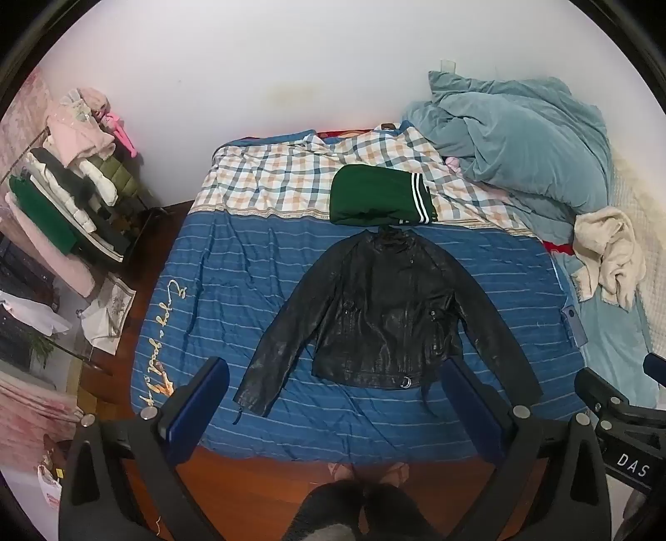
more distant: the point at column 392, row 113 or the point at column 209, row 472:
the point at column 392, row 113
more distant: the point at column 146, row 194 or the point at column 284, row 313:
the point at column 146, row 194
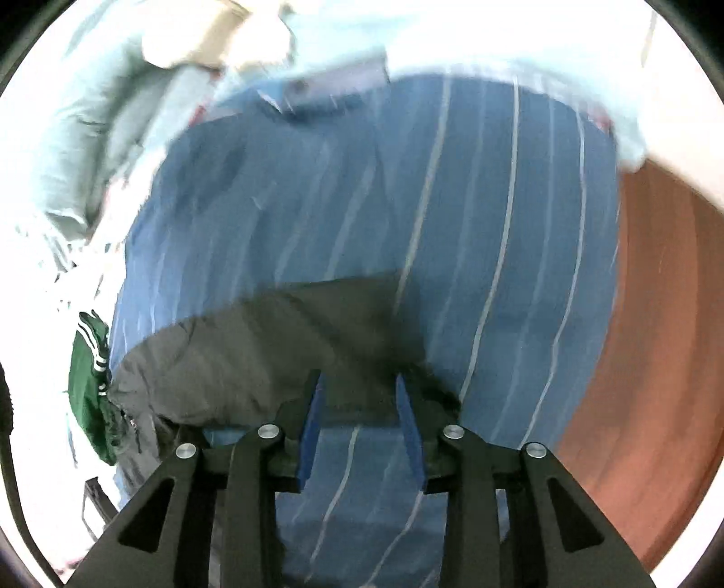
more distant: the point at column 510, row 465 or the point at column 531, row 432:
the point at column 531, row 432
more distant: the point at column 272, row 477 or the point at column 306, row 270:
the point at column 306, row 270
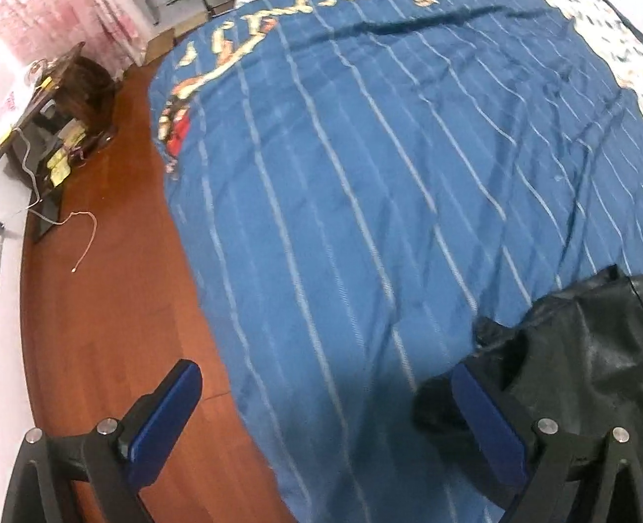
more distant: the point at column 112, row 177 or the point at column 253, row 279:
the point at column 112, row 177
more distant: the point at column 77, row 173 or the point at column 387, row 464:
the point at column 77, row 173
